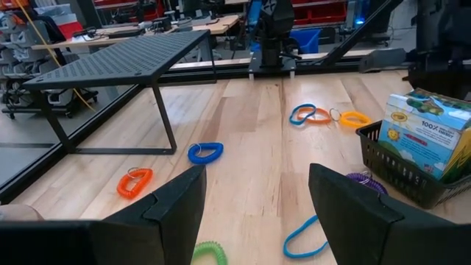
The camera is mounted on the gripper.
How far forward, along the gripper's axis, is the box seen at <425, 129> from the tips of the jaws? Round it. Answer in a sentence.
Along the tool axis, the box seen at <425, 129> sits beyond the tool tip by 5 in.
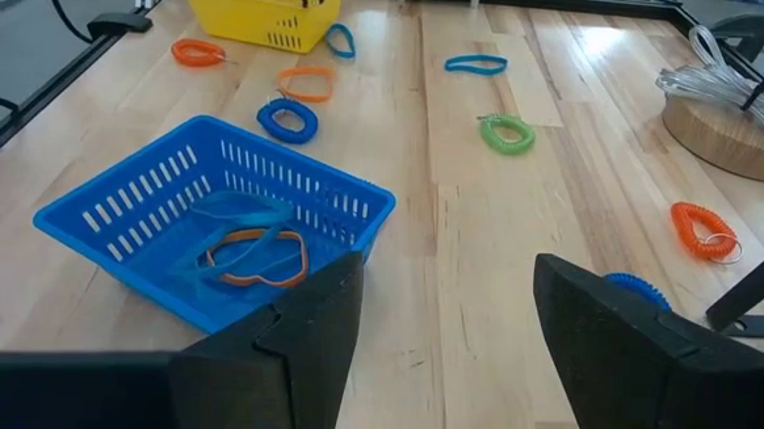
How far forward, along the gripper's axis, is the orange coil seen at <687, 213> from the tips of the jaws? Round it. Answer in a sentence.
Along the tool axis, the orange coil seen at <687, 213> sits beyond the tool tip by 8 in.
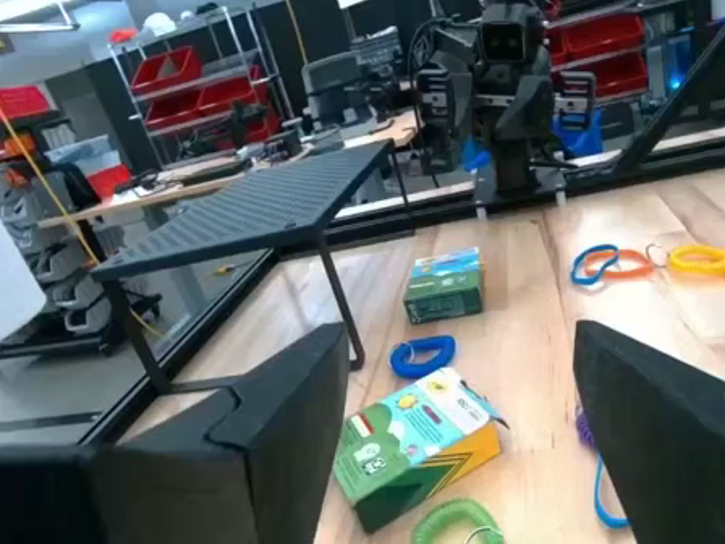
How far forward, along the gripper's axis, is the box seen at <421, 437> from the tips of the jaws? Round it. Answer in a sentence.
Along the tool axis, the box seen at <421, 437> sits beyond the tool tip by 6 in.
